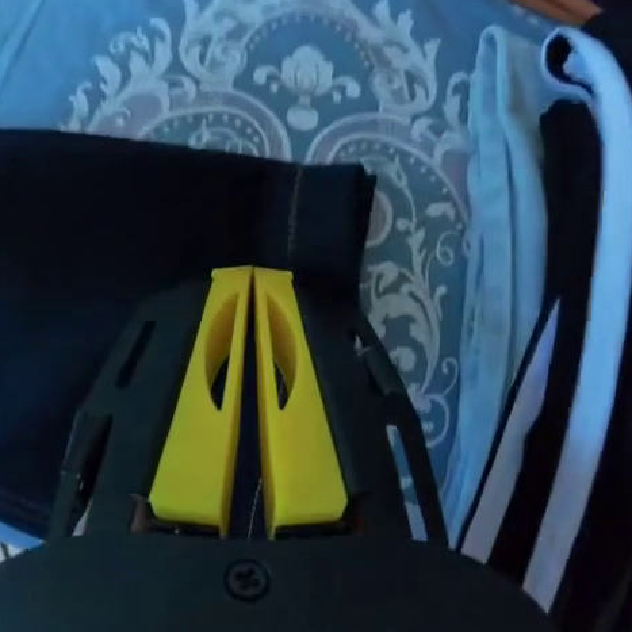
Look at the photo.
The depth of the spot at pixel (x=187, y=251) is 317 mm.
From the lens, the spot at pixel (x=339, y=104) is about 352 mm away.
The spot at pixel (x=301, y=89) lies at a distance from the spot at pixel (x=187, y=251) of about 203 mm.
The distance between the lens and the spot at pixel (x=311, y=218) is 328 mm.
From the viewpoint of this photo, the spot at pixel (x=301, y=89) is 349 mm away.
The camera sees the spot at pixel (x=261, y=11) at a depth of 350 mm.
